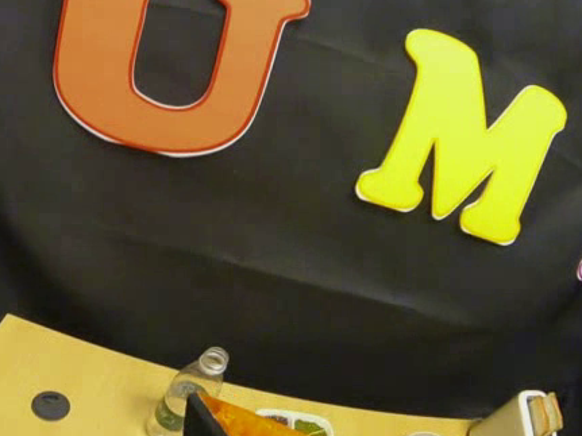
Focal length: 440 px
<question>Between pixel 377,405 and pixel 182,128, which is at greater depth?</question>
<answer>Pixel 377,405</answer>
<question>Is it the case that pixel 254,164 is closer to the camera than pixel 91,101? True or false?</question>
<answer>False</answer>
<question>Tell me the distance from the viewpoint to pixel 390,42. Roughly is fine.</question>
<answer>0.52 meters</answer>
